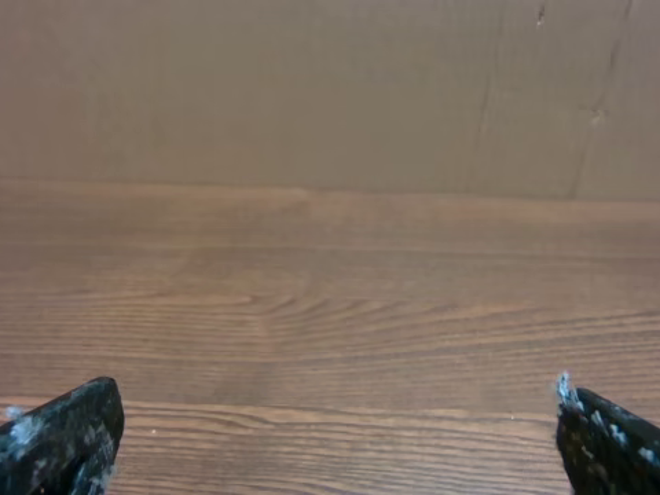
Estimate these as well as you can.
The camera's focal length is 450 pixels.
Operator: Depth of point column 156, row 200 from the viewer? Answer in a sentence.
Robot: Point column 156, row 200 sits about 587 millimeters away.
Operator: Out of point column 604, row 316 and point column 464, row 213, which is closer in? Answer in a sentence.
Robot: Point column 604, row 316 is closer to the camera.
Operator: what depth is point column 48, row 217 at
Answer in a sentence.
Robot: Point column 48, row 217 sits about 541 millimeters away.
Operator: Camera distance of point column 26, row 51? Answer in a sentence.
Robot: It's about 566 millimeters away.
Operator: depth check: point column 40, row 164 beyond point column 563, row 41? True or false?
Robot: true
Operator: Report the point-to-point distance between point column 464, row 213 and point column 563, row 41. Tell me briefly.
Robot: Straight line: 234 millimeters.
